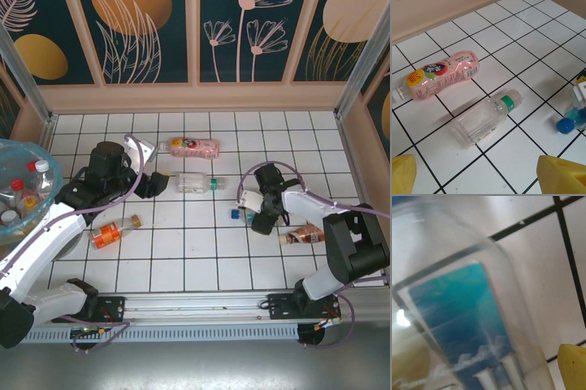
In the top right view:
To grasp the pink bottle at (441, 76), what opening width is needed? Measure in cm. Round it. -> 6cm.
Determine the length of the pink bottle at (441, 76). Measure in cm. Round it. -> 21cm.
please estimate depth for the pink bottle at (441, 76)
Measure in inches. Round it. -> 14in.
